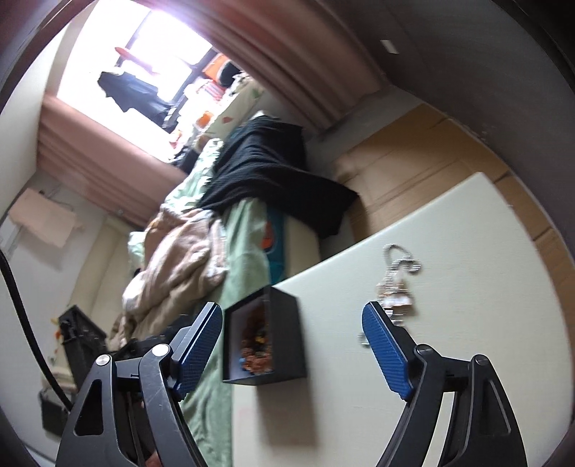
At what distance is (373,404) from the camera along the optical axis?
0.527 feet

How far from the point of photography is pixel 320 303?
0.878ft

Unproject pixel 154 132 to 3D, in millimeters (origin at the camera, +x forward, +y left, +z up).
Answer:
(1732, 1399, 1187)

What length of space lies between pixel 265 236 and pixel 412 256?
44.1 cm

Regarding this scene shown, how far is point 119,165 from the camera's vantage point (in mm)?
1347

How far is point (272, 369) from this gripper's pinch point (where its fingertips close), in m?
0.112

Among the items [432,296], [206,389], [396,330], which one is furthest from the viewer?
[206,389]

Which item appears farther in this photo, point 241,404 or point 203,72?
point 203,72

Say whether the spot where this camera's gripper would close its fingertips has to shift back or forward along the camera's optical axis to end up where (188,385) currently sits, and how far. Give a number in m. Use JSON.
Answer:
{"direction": "back", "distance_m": 0.063}

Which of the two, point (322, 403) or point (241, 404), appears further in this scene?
point (241, 404)

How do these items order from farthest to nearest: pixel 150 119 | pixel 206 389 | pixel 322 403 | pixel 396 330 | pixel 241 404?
pixel 150 119 → pixel 206 389 → pixel 241 404 → pixel 322 403 → pixel 396 330

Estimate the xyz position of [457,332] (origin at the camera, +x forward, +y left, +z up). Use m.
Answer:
(0.139, -0.143, -0.072)

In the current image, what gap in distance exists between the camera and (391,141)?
35.25 inches

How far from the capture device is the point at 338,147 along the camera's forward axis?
46.64 inches

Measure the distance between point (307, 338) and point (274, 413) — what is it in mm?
114

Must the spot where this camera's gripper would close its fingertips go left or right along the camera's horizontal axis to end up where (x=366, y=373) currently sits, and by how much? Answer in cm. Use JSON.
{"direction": "right", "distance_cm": 7.3}

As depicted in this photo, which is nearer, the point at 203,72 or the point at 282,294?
the point at 282,294

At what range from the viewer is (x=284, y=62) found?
941 millimetres

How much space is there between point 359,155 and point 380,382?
3.532ft

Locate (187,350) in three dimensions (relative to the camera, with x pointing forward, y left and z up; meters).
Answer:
(0.074, 0.041, -0.040)

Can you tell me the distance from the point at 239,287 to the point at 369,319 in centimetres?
37.1

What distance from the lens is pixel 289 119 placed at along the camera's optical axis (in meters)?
1.294

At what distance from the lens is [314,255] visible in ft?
2.423

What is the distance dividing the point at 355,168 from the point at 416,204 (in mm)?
419

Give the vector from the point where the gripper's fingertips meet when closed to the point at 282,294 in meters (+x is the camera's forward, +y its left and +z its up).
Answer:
(0.148, 0.012, -0.023)

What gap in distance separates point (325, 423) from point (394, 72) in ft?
4.834

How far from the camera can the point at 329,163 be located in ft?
3.877
